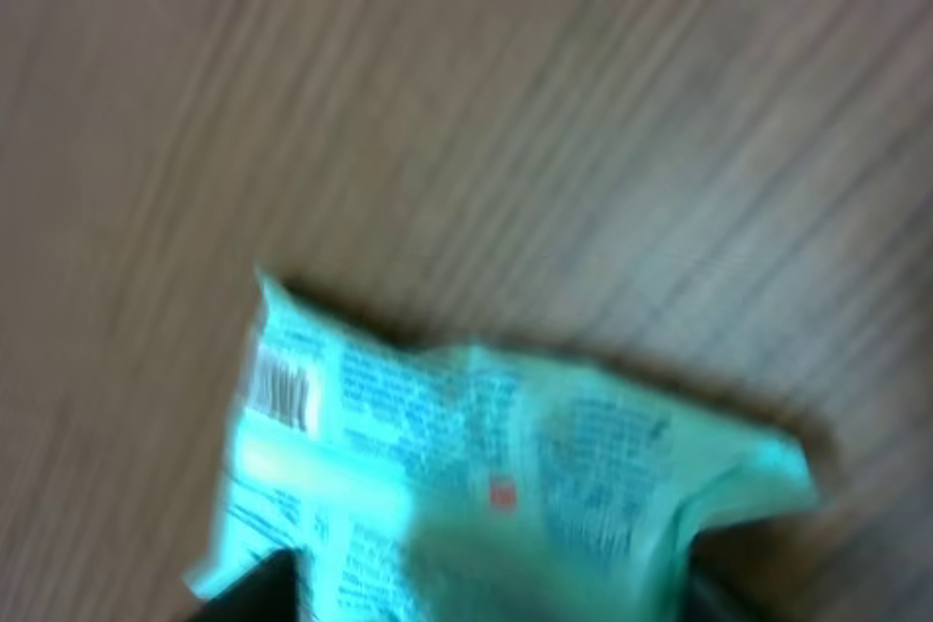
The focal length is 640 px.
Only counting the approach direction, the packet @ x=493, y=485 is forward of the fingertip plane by 2.5 cm.
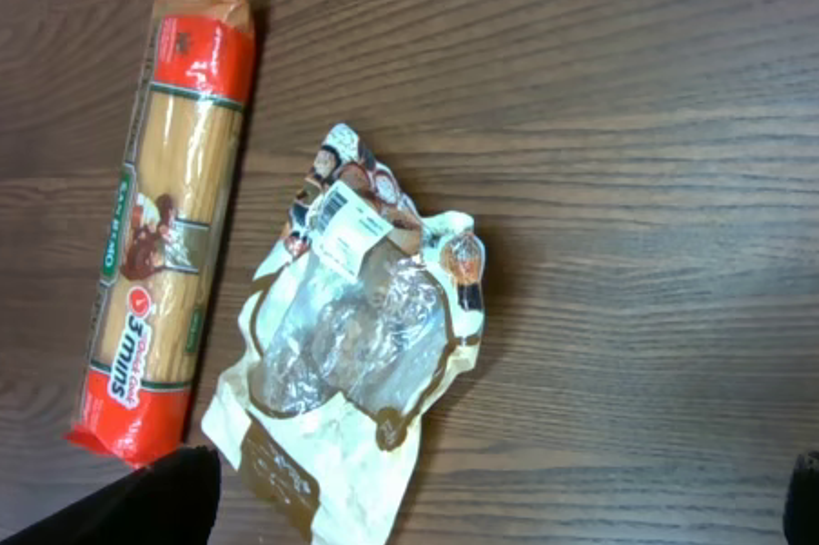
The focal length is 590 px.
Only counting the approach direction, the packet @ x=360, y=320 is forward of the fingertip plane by 19.1 cm.
